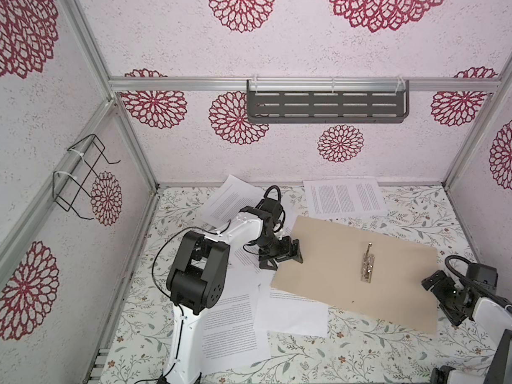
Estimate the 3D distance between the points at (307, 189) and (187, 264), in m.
0.723
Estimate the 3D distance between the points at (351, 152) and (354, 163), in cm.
5.4
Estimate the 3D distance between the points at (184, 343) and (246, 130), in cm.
73.8
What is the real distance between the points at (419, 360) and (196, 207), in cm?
87.2
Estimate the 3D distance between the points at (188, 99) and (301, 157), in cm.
44.3
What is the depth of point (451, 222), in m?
1.122
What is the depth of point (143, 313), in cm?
90.6
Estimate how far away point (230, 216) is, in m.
1.141
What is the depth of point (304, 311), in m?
0.916
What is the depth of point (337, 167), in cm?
123.5
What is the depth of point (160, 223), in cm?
112.0
